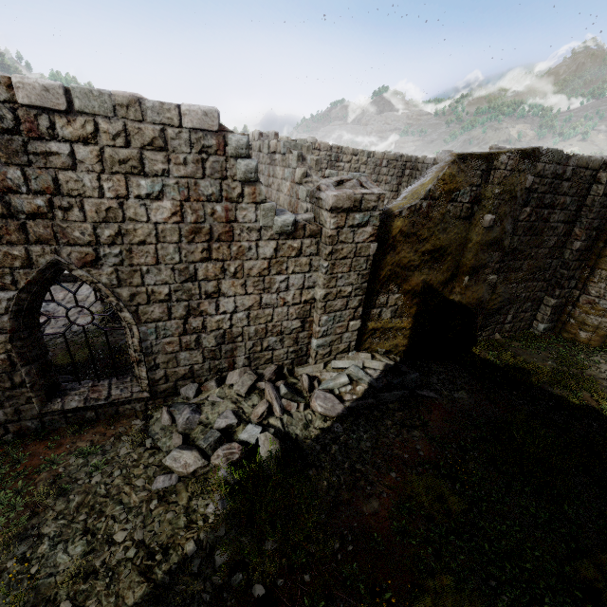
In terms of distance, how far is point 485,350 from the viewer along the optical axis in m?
10.6

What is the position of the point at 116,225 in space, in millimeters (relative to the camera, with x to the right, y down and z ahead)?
(-3392, -1417, 5496)

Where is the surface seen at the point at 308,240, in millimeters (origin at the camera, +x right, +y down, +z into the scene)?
(119, -1436, 6910)

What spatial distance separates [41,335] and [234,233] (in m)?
4.36

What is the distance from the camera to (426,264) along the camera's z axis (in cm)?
858

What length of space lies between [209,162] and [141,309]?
3.24 metres

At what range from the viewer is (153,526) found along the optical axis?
16.1ft

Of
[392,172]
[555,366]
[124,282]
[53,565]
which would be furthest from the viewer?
[392,172]

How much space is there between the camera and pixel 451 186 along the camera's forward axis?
767cm

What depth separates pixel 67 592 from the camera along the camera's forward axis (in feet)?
13.4

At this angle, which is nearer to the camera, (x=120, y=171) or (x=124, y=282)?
(x=120, y=171)

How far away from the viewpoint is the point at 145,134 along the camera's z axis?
509cm

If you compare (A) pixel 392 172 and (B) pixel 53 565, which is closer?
(B) pixel 53 565

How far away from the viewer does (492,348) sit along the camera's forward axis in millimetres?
10781

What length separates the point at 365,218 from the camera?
6.81 m

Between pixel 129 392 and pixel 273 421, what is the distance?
3395 millimetres

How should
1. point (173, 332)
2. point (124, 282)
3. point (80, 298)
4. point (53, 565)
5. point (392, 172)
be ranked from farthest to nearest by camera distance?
point (392, 172) > point (80, 298) > point (173, 332) > point (124, 282) > point (53, 565)

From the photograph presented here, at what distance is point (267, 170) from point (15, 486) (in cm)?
1134

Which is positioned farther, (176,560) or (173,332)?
(173,332)

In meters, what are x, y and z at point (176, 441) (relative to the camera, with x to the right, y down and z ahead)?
(-2.61, 2.85, 6.27)

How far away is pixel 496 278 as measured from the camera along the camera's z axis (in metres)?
9.54

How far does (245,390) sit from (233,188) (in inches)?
173

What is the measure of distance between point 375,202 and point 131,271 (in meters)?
5.25
